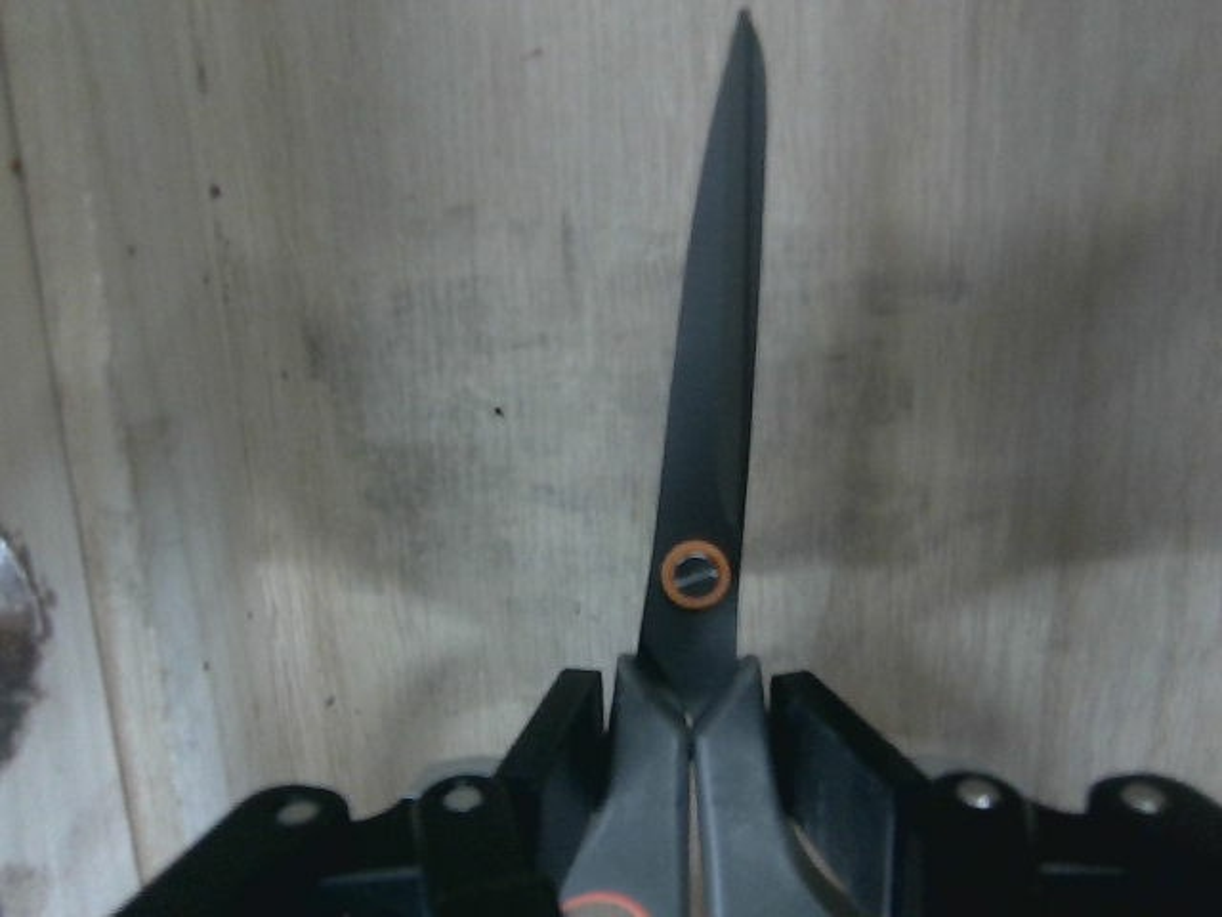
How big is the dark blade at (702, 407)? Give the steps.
Actual span: about 10.6 cm
Edges: (684, 705), (723, 68)
Span in pixels = sqrt((723 - 684)^2 + (705 - 68)^2) = 638 px
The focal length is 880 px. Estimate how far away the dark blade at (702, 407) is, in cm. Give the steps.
Distance = focal length * actual span / span in pixels = 880 * 10.6 / 638 = 14.6 cm
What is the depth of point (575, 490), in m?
0.167
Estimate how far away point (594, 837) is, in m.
0.129
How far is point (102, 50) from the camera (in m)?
0.131
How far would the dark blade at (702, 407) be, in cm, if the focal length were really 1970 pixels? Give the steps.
Distance = focal length * actual span / span in pixels = 1970 * 10.6 / 638 = 32.7 cm
